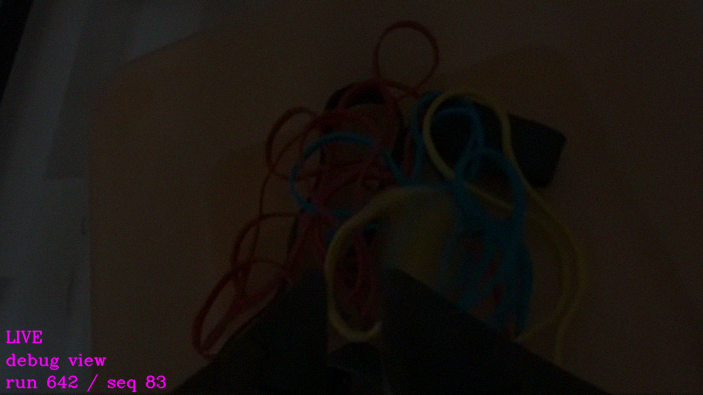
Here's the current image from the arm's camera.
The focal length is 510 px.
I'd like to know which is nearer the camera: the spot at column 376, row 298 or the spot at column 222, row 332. the spot at column 376, row 298
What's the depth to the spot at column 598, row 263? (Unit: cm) about 18.2cm
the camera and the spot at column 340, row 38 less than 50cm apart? yes
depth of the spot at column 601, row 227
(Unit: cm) about 18.6cm
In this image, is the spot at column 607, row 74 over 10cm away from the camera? yes
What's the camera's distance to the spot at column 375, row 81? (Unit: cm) about 20.5cm
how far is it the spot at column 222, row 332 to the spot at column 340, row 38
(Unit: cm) about 14.5cm
